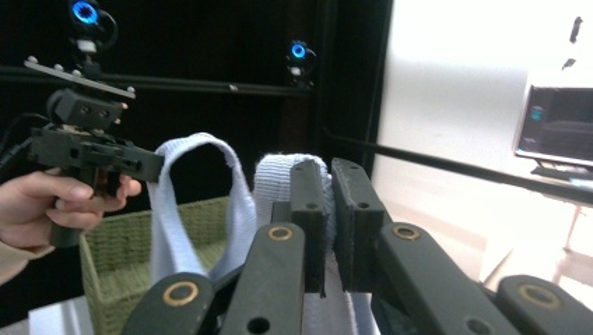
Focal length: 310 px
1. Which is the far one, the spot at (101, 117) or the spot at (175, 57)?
The spot at (175, 57)
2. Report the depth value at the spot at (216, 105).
1292 millimetres
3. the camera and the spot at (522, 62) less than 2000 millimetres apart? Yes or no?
Yes
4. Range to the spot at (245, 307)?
47 millimetres
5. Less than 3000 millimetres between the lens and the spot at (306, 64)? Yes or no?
Yes
